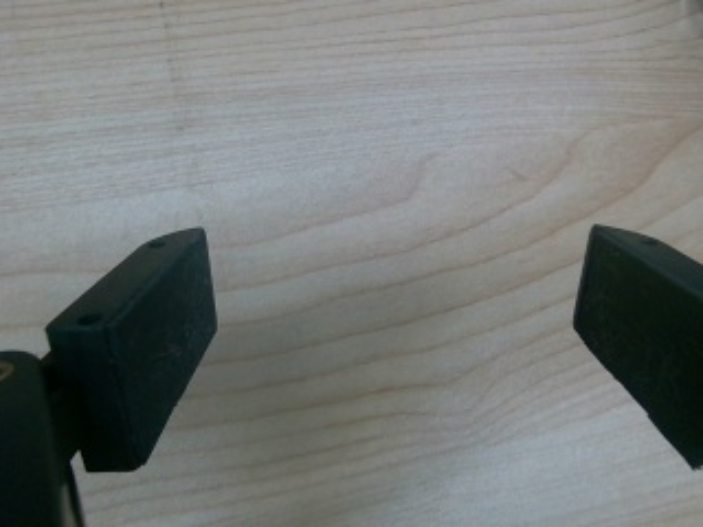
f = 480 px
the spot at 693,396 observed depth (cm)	7.2
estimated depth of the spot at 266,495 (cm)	11.8
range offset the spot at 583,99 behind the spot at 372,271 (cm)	2.3
